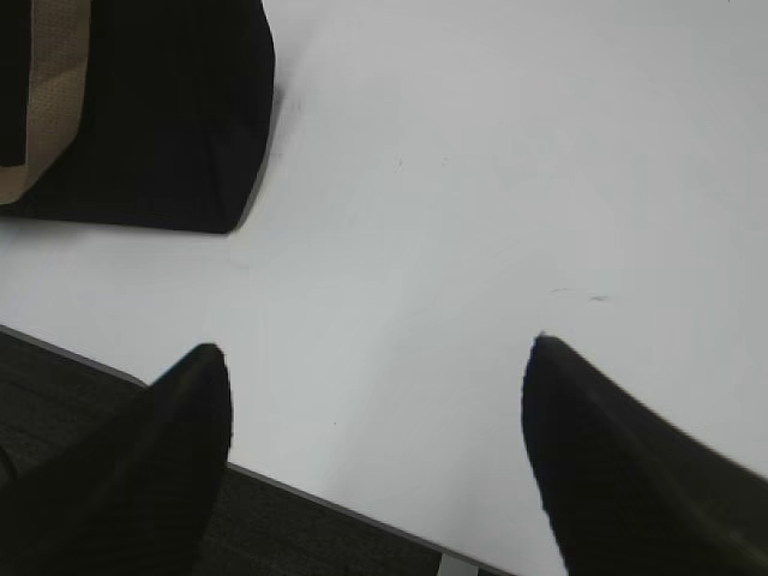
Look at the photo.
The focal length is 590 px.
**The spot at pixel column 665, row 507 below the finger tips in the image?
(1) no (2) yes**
(2)

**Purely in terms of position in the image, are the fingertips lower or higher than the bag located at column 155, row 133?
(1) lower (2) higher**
(1)

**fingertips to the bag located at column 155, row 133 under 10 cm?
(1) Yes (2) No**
(2)

